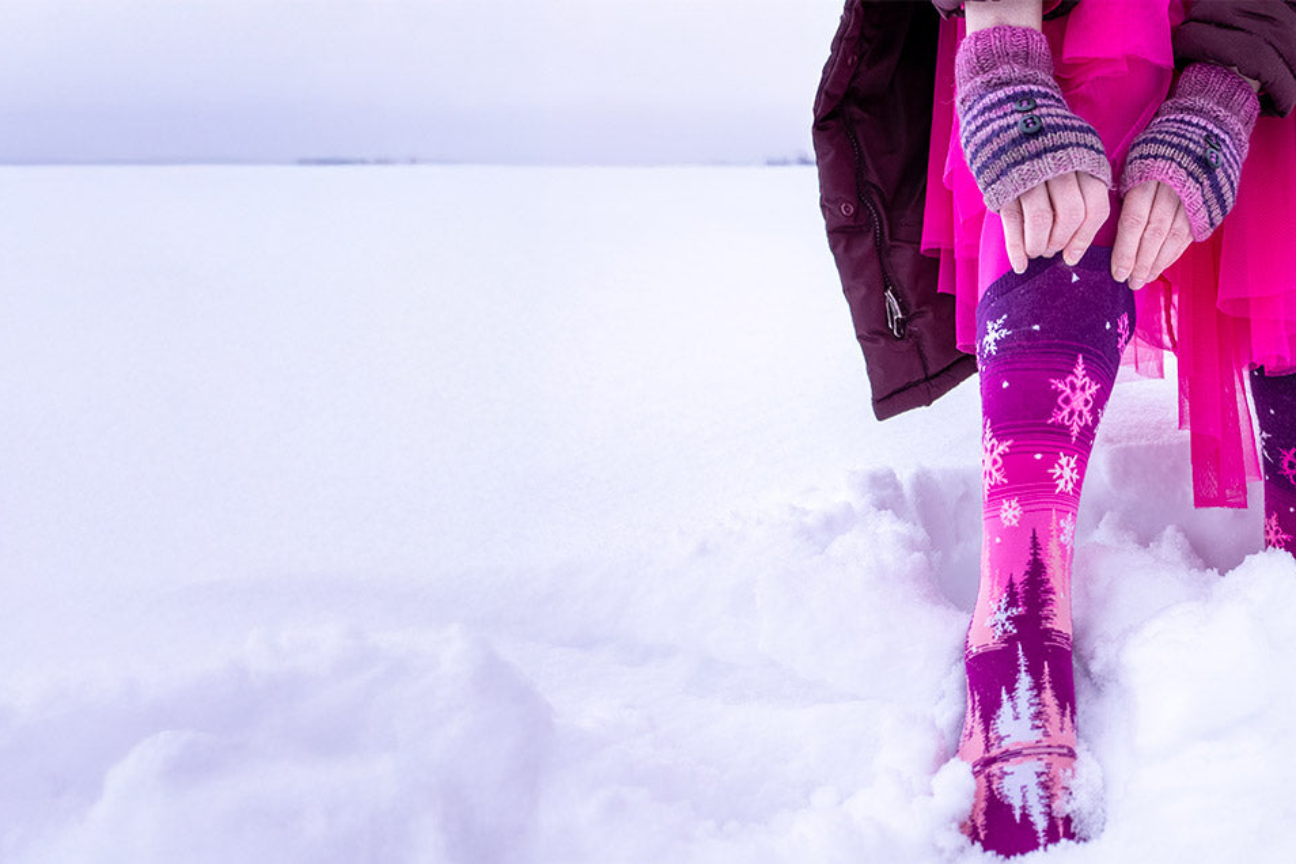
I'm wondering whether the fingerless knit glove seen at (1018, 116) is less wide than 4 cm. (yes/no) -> No
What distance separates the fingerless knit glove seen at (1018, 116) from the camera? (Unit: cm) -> About 113.2 cm
